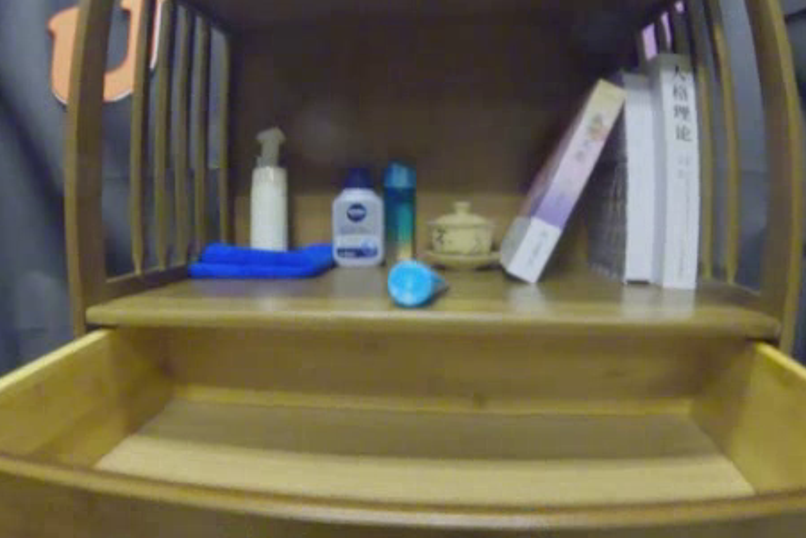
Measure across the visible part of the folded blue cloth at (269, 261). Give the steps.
Physical size ≈ 14.9 cm
Edge pixels: (195, 261), (333, 261)
Size in pixels = 333 - 195 = 138 px
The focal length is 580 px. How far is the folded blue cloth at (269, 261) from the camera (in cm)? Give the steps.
Depth = focal length * physical size / size in pixels = 580 * 14.9 / 138 = 62.6 cm
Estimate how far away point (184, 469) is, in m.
0.390
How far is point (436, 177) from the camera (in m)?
0.687
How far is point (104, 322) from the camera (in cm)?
40.8
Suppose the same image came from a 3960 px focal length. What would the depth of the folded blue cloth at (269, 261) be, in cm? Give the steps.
Depth = focal length * physical size / size in pixels = 3960 * 14.9 / 138 = 427.6 cm
